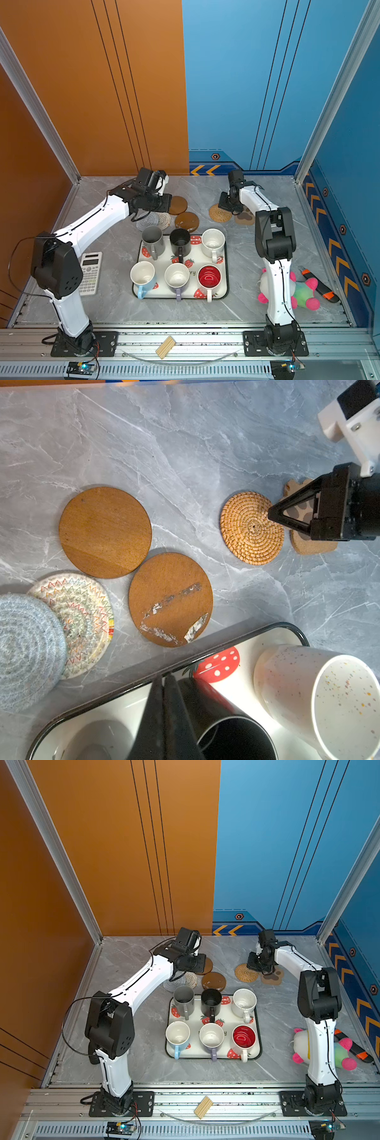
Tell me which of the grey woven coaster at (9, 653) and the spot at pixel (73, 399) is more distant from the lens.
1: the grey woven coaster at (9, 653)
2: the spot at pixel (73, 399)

2

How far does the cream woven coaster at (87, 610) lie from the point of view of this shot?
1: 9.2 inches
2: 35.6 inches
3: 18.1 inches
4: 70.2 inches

1

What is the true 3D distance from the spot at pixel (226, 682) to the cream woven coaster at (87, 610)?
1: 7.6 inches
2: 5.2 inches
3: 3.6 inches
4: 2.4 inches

1

